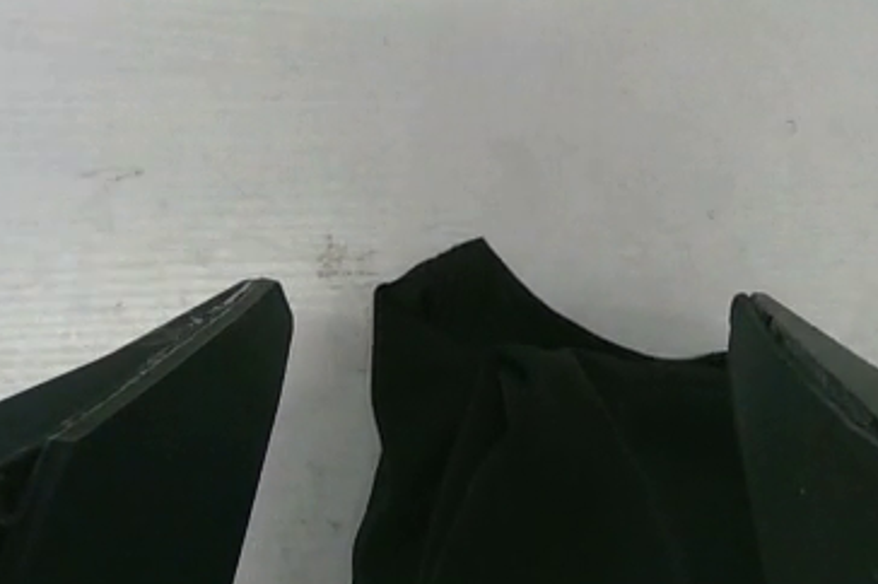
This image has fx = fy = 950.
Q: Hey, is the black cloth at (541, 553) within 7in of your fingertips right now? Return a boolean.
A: true
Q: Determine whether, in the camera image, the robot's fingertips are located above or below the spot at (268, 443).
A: above
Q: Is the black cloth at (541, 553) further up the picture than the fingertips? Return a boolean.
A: false
